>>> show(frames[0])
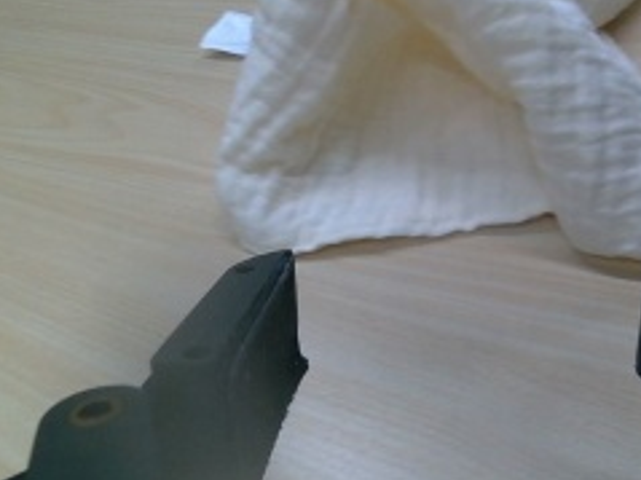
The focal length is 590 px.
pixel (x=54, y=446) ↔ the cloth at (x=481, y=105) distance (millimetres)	182
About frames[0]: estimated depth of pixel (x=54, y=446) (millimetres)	63
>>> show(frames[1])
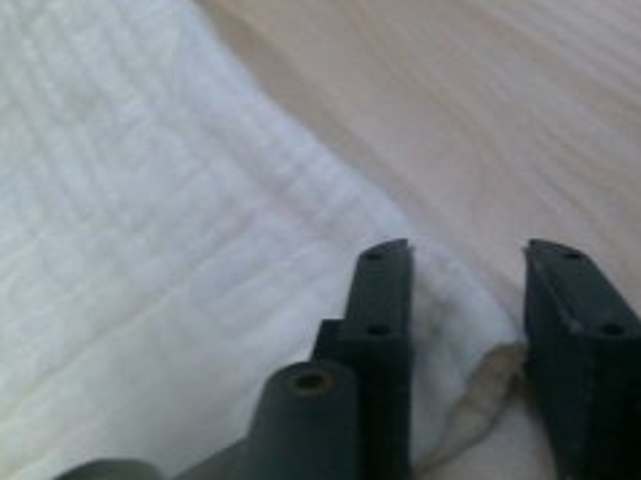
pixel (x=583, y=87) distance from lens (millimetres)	133
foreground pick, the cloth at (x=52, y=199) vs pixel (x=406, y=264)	pixel (x=406, y=264)
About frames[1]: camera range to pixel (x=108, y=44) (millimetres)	174
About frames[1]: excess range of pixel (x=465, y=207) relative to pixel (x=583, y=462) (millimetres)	59
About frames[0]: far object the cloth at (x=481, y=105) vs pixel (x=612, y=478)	cloth at (x=481, y=105)
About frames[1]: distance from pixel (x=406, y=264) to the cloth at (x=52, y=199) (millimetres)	91
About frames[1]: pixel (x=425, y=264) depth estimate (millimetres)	96
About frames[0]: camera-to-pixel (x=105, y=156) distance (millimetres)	281
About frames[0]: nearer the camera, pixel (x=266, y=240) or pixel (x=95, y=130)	pixel (x=266, y=240)
